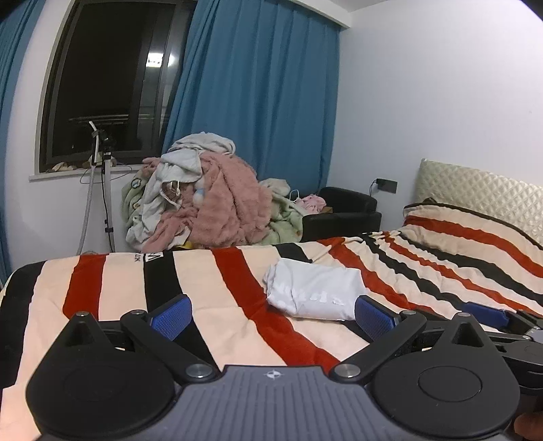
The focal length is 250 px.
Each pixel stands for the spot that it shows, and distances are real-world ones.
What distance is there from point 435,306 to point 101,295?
0.86 m

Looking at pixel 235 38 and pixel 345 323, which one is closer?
pixel 345 323

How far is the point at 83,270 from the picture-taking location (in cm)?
50.8

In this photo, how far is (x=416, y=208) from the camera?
136.4cm

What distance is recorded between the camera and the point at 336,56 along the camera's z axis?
77.21 inches

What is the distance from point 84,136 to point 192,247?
3.966 feet

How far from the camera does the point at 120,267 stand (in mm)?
575

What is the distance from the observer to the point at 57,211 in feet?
4.07

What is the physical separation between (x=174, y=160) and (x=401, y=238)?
4.141 feet

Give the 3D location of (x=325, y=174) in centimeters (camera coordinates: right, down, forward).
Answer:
(48.4, -59.6, 232.3)

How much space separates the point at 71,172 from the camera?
1.23 meters

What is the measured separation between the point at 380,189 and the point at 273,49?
143.0cm

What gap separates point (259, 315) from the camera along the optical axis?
20.23 inches

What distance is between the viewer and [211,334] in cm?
42.1

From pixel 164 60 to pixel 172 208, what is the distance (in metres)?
1.21

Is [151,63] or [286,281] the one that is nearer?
[286,281]

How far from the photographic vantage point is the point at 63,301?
0.39m

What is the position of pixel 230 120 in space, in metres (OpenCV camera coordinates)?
(-0.324, -0.858, 1.706)

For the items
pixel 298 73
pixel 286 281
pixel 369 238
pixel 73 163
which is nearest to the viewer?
pixel 286 281

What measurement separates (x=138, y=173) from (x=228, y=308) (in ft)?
3.92

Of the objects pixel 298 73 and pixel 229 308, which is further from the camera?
pixel 298 73

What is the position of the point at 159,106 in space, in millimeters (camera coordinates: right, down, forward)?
(-842, -954, 1542)

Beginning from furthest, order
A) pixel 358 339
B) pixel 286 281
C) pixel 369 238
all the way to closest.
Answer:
1. pixel 369 238
2. pixel 286 281
3. pixel 358 339
